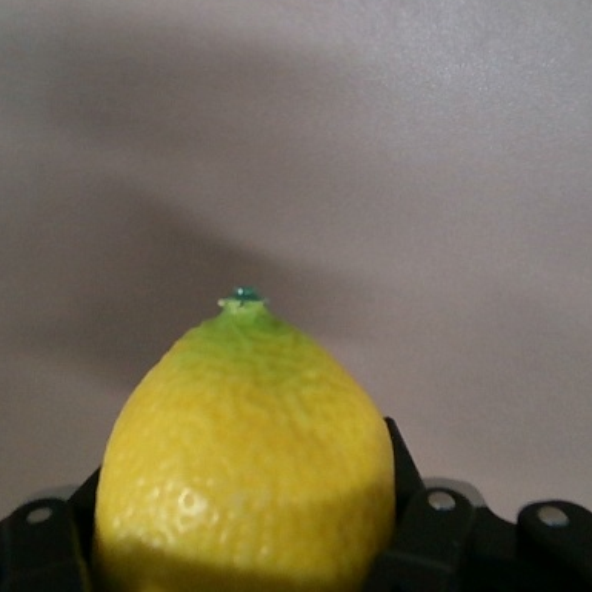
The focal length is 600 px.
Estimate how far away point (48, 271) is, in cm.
23.5
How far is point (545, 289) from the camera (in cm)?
23.5
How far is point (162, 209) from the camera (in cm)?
22.8
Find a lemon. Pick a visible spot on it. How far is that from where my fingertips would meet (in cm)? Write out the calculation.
Where the fingertips would meet: pixel (266, 442), depth ≈ 16.4 cm
Lemon: pixel (248, 469), depth ≈ 9.8 cm
Ahead = object depth − fingertip depth = 9.8 − 16.4 = -6.6 cm
Right of the fingertips ≈ 0.1 cm
Down from the fingertips ≈ -2.0 cm
Straight-line distance = √(ahead² + right² + down²) = √((-6.6)² + 0.1² + (-2.0)²) = 6.9 cm
